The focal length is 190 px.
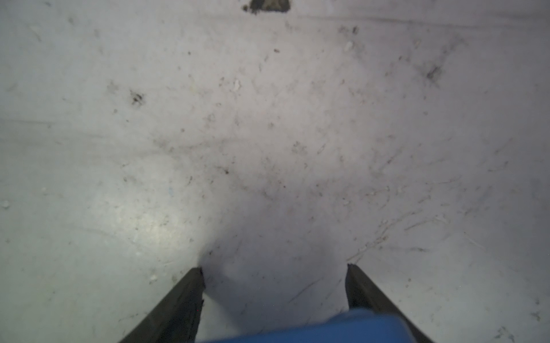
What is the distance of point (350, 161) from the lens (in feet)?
0.32

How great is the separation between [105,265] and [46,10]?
4.06 inches

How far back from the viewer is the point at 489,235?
111 millimetres

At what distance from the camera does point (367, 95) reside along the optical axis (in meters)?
0.09

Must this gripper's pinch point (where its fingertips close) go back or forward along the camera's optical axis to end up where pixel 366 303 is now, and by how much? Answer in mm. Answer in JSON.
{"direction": "back", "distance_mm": 21}

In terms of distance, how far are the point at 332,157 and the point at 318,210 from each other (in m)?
0.03

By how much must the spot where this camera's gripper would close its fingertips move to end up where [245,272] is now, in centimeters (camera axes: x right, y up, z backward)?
(-1.2, 0.0, -0.3)

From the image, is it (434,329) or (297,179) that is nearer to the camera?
(297,179)

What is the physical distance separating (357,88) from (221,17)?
67mm

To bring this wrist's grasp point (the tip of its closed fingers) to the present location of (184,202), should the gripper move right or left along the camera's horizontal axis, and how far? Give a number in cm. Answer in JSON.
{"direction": "left", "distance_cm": 4.0}

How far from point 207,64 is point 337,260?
11.1 centimetres

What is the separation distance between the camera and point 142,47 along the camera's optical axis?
8.0 cm

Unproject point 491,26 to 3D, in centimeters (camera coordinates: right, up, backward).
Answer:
(10.6, 6.3, -9.3)

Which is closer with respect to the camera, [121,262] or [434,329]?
[121,262]

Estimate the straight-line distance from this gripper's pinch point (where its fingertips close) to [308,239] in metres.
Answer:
0.03

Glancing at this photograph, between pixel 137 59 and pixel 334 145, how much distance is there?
0.307ft

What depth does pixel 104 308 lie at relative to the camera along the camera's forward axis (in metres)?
0.10

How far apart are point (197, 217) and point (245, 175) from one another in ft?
0.10

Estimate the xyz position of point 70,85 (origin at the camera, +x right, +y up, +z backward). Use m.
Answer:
(-0.083, 0.031, -0.080)

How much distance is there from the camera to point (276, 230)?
96mm

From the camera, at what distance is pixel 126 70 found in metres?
0.08

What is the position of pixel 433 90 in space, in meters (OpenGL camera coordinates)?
(0.079, 0.035, -0.095)

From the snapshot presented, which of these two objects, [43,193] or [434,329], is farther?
[434,329]

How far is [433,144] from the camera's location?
0.326 feet

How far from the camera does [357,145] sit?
9.5 centimetres
